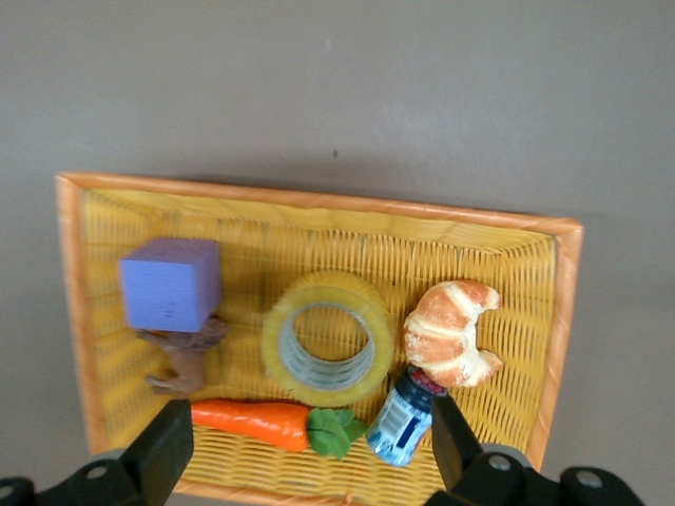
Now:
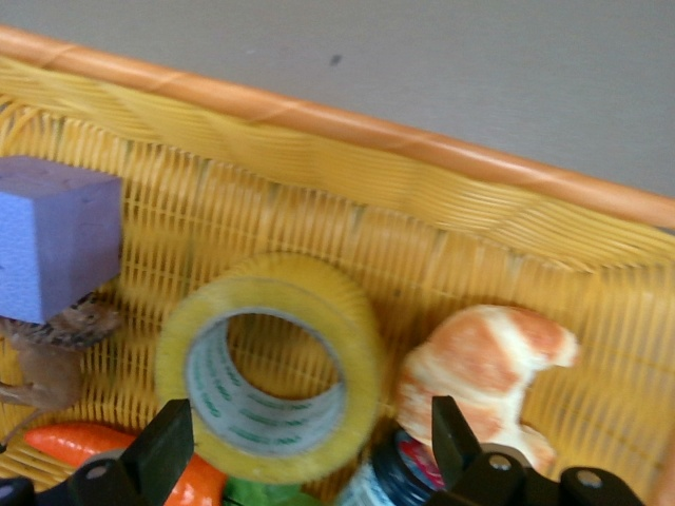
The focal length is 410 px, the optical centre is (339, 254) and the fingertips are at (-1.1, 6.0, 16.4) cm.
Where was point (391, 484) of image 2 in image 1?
[409, 395]
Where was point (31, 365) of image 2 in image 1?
[179, 363]
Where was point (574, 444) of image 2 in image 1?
[510, 354]
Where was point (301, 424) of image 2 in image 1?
[349, 371]
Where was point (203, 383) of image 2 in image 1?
[288, 354]
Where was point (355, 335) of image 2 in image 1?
[373, 309]
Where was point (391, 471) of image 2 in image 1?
[408, 388]
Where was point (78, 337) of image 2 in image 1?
[207, 341]
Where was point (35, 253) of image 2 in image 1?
[193, 292]
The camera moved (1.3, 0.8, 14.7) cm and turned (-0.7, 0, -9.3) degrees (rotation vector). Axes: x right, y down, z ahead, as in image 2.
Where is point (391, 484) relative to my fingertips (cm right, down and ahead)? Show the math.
Match in image 1: (409, 395)
Lens distortion: small
Corrected for the turn = (409, 395) rotated by (0.7, 0, 9.3) degrees = (386, 399)
Disparity in y = 399 - 484 = -85 px
Pixels from centre = 399 - 254 = 145 px
Depth = (focal length * move down - pixels from centre * move ahead) / disparity = (410 * 0.8 - 145 * 14.7) / (-85) = (328 - 2131.5) / (-85) = -1803.5 / (-85) = 21.2 cm
Right of the camera = (x - centre x) * depth / focal length = (391 - 339) * 21.2 / 410 = 2.7 cm
Down from the camera = (y - centre y) * depth / focal length = (484 - 254) * 21.2 / 410 = 11.9 cm
From the fingertips = (right, down, depth) - fingertips = (2.7, 11.9, 21.2) - (-1.1, 6.0, 16.4) = (3.8, 5.9, 4.8) cm
Between the fingers? no
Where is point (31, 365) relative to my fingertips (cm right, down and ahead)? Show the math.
Match in image 1: (179, 363)
Lens distortion: small
Corrected for the turn = (179, 363) rotated by (0.7, 0, 9.3) degrees = (164, 331)
Disparity in x = 164 - 31 = 133 px
Pixels from centre = 164 - 339 = -175 px
Depth = (focal length * move right - pixels from centre * move ahead) / disparity = (410 * 1.3 - (-175) * 14.7) / 133 = (533 - (-2572.5)) / 133 = 3105.5 / 133 = 23.3 cm
Right of the camera ~ -17.8 cm
Down from the camera ~ 6.4 cm
From the fingertips = (right, down, depth) - fingertips = (-17.8, 6.4, 23.3) - (-1.1, 6.0, 16.4) = (-16.7, 0.4, 6.9) cm
Between the fingers? no
